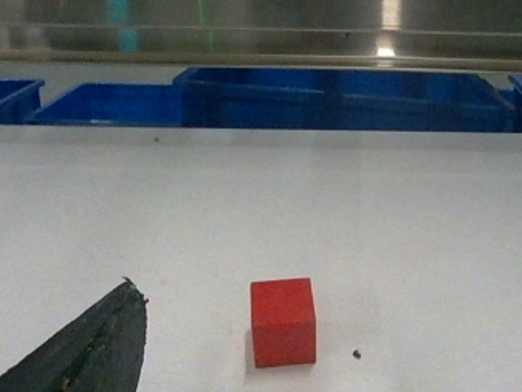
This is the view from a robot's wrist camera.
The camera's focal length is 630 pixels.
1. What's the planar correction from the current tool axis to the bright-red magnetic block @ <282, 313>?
left 0.048 meters, down 0.169 meters
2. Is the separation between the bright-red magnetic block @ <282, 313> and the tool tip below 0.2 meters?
no
